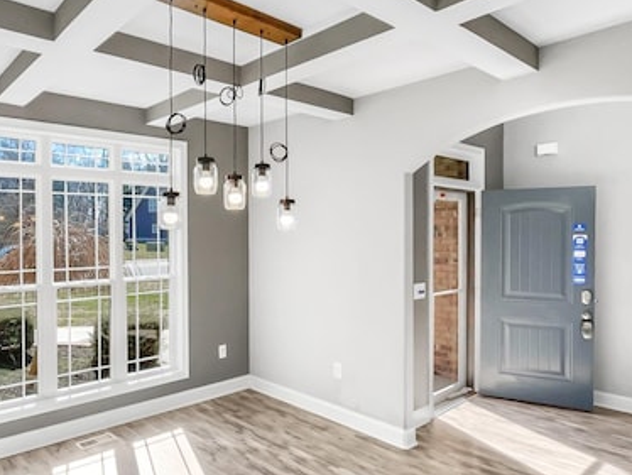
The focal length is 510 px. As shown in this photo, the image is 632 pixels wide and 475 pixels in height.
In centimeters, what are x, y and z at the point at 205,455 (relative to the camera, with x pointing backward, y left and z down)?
(-355, 81, 161)

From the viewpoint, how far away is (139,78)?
3582 mm

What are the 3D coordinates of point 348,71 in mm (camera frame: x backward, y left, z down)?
(-3727, -192, -1097)

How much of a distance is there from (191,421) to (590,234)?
3940 mm

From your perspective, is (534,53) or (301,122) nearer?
(534,53)

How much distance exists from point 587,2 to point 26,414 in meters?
4.28

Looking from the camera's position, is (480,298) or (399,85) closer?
(399,85)

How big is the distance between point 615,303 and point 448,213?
1676 mm

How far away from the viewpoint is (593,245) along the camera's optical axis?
16.8 feet

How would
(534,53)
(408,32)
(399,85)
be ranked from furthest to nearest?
(399,85)
(534,53)
(408,32)

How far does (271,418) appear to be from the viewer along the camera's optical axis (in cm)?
440

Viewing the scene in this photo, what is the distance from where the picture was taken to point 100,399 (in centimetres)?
395

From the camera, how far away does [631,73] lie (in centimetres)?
315

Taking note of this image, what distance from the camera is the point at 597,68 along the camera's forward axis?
326 centimetres

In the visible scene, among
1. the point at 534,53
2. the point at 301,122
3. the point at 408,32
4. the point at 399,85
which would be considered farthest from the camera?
the point at 301,122

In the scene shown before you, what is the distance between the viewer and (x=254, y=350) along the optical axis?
5.23 meters

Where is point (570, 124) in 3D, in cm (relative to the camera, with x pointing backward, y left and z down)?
(-550, -235, -102)

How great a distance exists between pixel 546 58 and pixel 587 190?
2.09m

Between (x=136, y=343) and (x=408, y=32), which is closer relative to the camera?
(x=408, y=32)

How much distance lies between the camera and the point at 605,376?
517 centimetres

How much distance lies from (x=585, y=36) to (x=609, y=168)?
234 centimetres

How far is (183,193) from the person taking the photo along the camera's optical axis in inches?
185

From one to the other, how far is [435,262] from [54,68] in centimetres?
384
